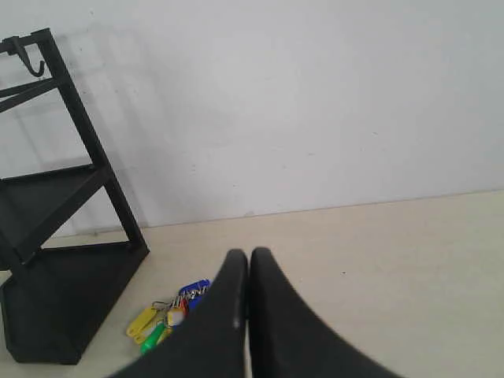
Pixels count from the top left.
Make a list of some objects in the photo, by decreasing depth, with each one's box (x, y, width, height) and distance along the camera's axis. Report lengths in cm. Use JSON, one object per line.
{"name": "black metal shelf rack", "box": [0, 28, 149, 336], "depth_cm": 60.8}
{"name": "colorful key bunch", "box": [126, 280, 84, 74], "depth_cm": 52.3}

